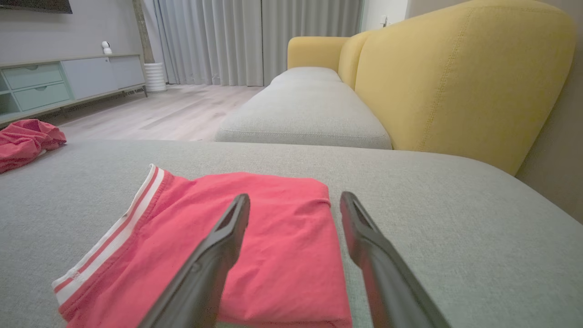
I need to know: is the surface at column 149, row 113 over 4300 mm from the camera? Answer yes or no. no
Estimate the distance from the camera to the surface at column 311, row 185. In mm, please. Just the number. 252
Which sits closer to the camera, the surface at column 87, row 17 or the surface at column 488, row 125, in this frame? surface at column 488, row 125
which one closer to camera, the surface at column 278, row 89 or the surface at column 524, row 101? surface at column 524, row 101
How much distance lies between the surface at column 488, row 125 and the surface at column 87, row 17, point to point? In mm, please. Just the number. 3557
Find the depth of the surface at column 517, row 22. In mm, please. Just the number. 437
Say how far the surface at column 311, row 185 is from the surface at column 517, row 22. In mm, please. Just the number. 595
